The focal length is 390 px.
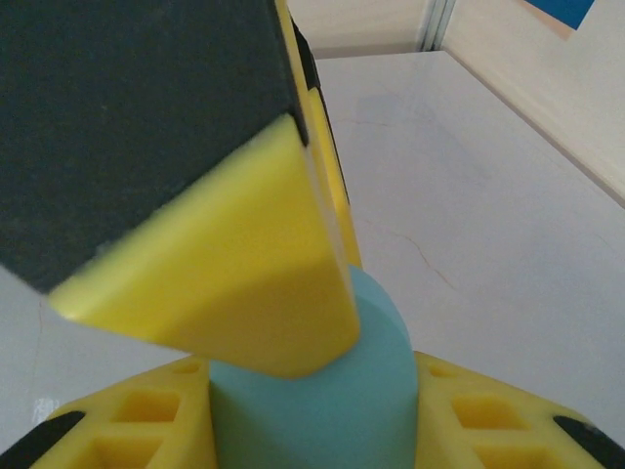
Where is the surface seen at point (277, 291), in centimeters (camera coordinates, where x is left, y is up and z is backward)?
(0.4, -0.8, -5.2)

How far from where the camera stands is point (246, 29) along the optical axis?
1.57 inches

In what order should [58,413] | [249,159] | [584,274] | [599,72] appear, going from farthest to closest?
1. [599,72]
2. [584,274]
3. [58,413]
4. [249,159]

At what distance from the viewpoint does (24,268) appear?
0.046 m

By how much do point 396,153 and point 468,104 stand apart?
0.196 metres

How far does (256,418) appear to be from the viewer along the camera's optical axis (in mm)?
70

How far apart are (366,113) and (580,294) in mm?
353

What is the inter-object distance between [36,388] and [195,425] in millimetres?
305

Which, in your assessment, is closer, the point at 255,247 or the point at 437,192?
the point at 255,247

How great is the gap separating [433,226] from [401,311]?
12.1cm

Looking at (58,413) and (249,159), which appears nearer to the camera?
(249,159)

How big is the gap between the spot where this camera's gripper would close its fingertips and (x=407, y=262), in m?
0.314

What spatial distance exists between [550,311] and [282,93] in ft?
1.353

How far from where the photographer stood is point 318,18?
2.194ft

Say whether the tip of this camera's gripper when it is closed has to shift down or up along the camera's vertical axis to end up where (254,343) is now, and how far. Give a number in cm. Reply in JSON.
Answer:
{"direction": "up", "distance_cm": 1.7}

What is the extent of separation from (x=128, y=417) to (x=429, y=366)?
5.8cm

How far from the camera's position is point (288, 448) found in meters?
0.069

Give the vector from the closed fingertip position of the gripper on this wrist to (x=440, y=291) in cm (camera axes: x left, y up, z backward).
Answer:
(-12.6, -2.2, -27.9)

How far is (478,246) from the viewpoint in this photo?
1.361 feet

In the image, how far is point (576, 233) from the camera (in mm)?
440

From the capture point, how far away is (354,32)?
712 mm

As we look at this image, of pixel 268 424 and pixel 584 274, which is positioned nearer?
pixel 268 424

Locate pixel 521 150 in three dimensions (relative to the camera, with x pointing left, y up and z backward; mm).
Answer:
(-298, 118, -536)

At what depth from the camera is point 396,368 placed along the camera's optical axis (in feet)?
0.230

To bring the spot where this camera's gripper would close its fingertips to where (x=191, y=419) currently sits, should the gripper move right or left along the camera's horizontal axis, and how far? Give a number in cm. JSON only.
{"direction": "left", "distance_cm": 2.1}

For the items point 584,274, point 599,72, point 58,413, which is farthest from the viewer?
point 599,72

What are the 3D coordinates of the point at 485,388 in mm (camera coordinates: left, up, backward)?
(-33, -29, -72)
